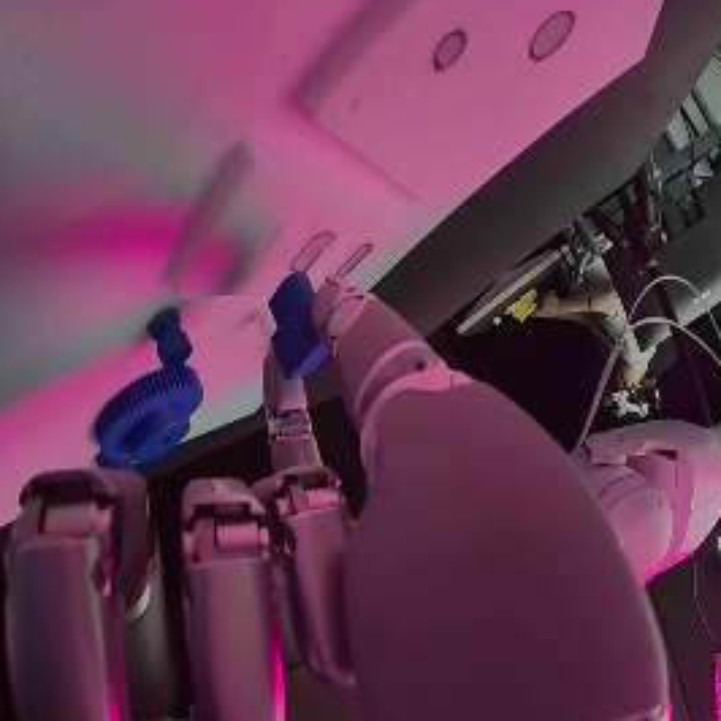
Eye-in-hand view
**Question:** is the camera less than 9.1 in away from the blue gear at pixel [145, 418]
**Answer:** yes

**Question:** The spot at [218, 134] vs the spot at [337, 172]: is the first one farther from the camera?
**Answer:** no

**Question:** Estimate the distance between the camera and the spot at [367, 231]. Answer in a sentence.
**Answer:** From the lens, the spot at [367, 231] is about 6.8 in away.

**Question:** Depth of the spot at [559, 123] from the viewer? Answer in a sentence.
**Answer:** The spot at [559, 123] sits 7.7 in from the camera.

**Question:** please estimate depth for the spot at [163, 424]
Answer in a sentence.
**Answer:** The photo places the spot at [163, 424] at a depth of 6.6 in.

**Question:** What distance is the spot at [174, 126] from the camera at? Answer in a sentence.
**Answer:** From where the picture was taken, the spot at [174, 126] is about 3.0 in away.

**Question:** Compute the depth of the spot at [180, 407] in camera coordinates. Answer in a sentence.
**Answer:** The camera depth at the spot at [180, 407] is 6.9 in.

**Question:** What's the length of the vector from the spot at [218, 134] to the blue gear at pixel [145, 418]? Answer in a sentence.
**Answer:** As the crow flies, the spot at [218, 134] to the blue gear at pixel [145, 418] is 4.9 in.

